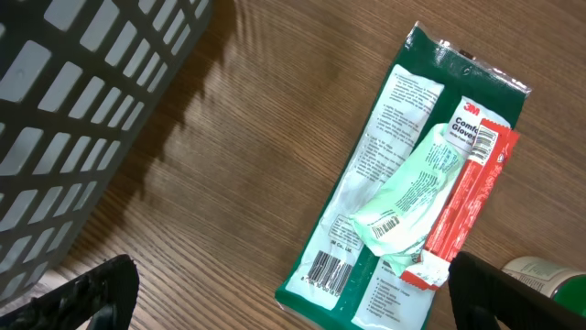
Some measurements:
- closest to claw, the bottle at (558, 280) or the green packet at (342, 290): the green packet
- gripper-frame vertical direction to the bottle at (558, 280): down
